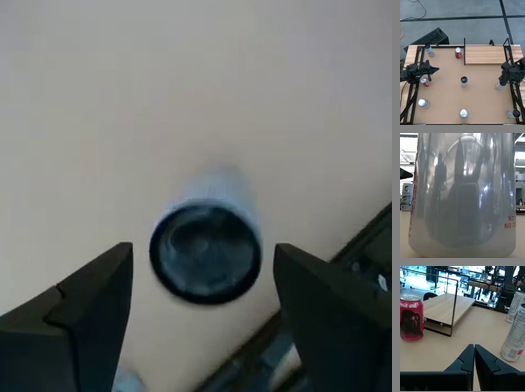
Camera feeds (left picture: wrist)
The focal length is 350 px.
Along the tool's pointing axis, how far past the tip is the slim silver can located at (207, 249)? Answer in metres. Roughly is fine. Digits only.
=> 0.05
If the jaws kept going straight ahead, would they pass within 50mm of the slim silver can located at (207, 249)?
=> Yep.
